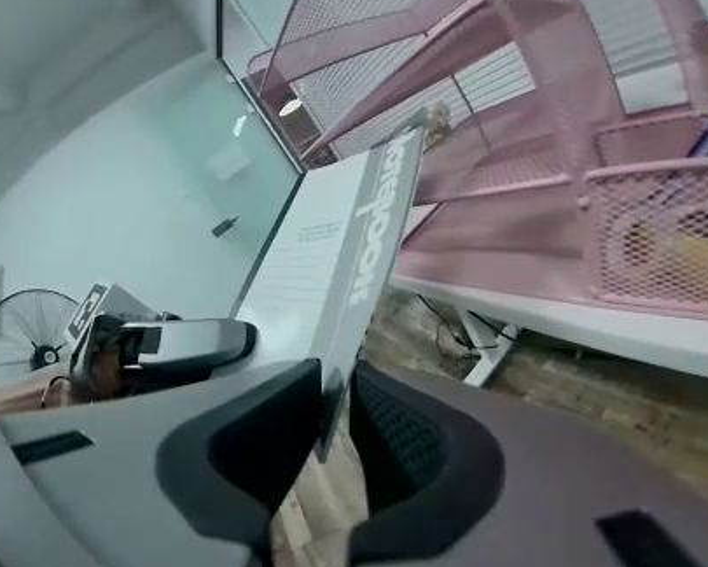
camera-to-point at (x=252, y=139) distance (m):
1.9
the point at (x=205, y=97) observed depth (m):
1.7
sensor-to-point at (x=221, y=286) distance (m):
2.0
farther item, the point at (x=177, y=100) vs the point at (x=208, y=23):
point at (x=177, y=100)
the point at (x=254, y=198) depth estimate (m):
2.0
